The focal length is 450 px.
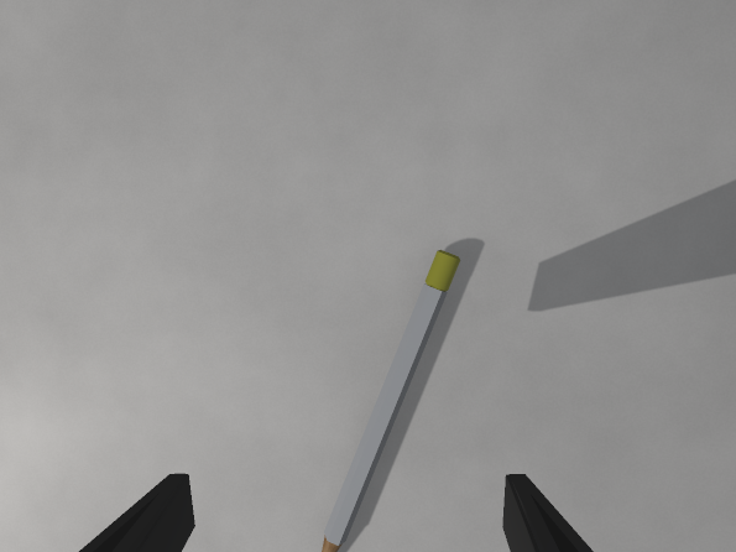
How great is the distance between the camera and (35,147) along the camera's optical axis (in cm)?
19.1

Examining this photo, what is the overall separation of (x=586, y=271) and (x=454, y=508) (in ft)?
0.36

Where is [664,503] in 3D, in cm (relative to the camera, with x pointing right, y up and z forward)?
(11.6, -8.9, 17.2)

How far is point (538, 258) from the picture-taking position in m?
0.17

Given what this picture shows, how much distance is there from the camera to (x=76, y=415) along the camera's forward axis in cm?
19.8

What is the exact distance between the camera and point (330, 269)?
181 mm

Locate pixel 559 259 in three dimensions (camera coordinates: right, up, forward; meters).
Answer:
(0.074, 0.006, 0.170)

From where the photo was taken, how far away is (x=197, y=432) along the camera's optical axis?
0.631 feet

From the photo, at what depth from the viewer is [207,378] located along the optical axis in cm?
19.0

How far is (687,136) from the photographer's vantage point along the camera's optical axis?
6.38 inches

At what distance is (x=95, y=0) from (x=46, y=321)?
136mm

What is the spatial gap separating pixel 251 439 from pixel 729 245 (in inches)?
7.97

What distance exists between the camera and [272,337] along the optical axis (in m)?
0.18

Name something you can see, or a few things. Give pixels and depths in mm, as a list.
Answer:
- pencil (389, 402): 173 mm

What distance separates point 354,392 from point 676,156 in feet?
0.50

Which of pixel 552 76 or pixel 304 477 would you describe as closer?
pixel 552 76

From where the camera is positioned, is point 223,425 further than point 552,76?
Yes
